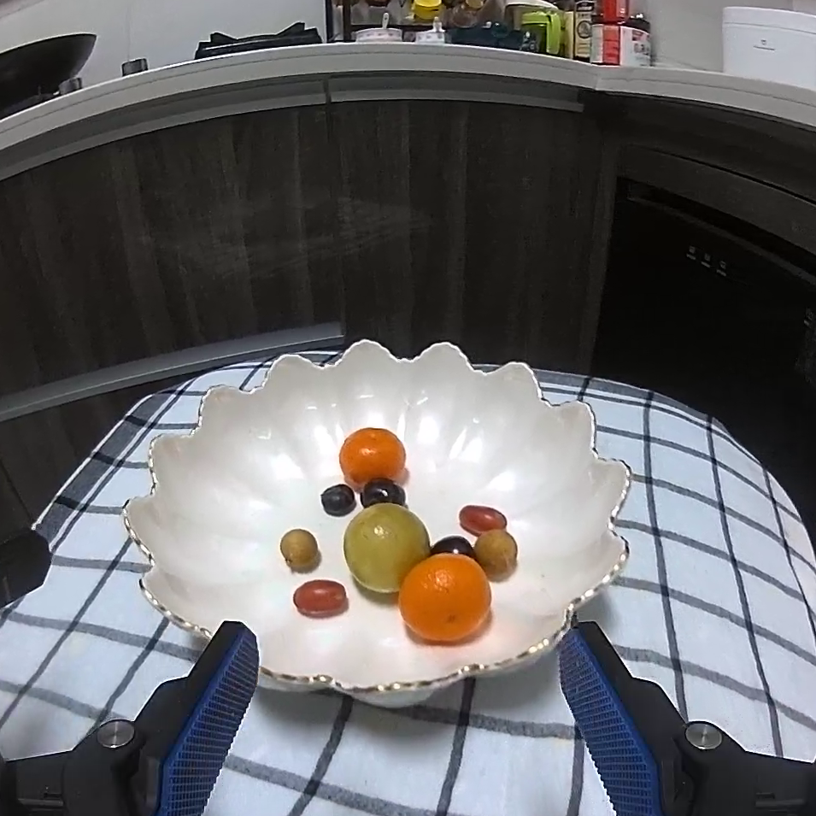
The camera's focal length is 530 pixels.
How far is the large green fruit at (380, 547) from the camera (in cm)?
27.7
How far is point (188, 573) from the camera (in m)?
0.268
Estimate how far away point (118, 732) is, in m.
0.072
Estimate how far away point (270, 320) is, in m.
0.675
